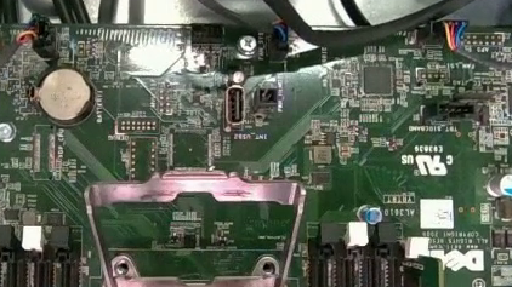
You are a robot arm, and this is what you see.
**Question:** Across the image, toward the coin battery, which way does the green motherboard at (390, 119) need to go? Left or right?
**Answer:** left

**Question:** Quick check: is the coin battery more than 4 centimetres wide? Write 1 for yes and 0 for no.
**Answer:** 0

